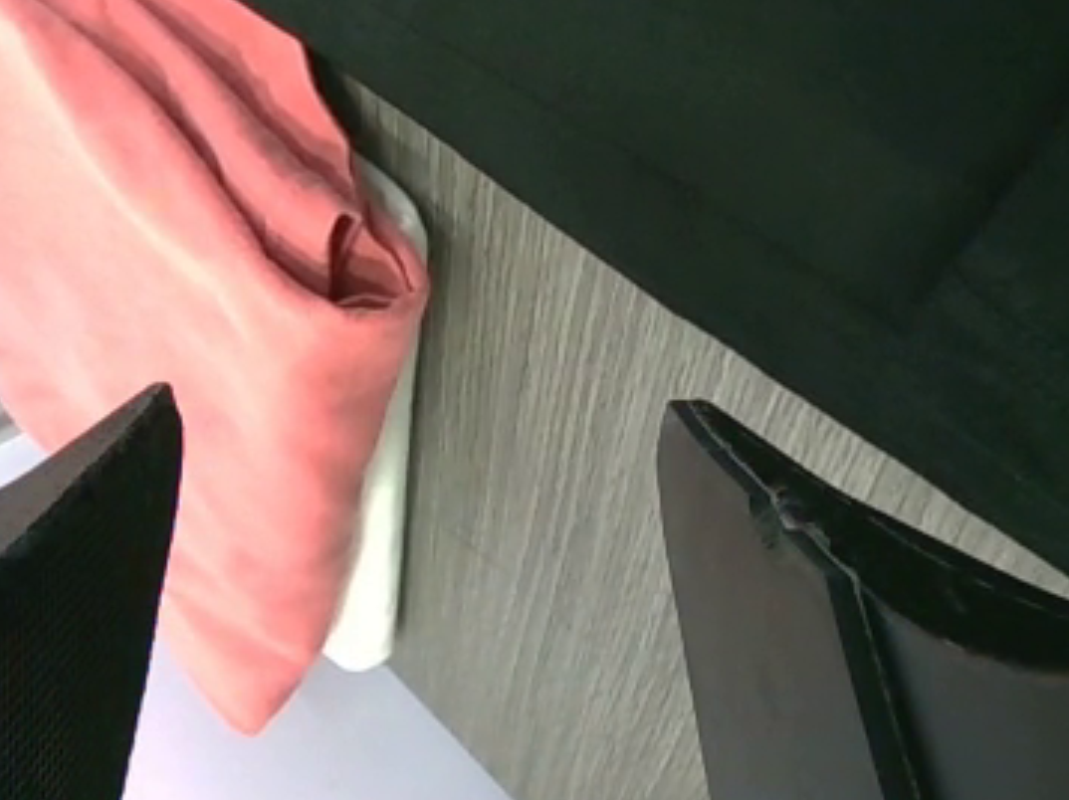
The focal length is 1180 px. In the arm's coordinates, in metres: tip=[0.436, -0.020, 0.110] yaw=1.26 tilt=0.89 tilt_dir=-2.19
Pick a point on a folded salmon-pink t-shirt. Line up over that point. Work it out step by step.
Folded salmon-pink t-shirt: pixel (162, 264)
Going straight down, the gripper lands at: (825, 176)
Error right in the image ≈ -0.154 m
Error up in the image ≈ -0.081 m
Image right, in the arm's axes = (cos(yaw), sin(yaw)) = (cos(1.26), sin(1.26)) = (0.306, 0.952)
Image up, in the arm's axes = (-sin(yaw), cos(yaw)) = (-0.952, 0.306)
Move = error right × image right + error up × image up = -0.154 × (0.306, 0.952) + (-0.081) × (-0.952, 0.306) = (0.030, -0.171) m
Goal = tip + move = (0.436, -0.020) + (0.030, -0.171) = (0.466, -0.191) m
Length of the move = √(0.030² + (-0.171)²) = 0.174 m
Lined up before moving (within 0.02 m)? 0.174 ≥ 0.02, so no
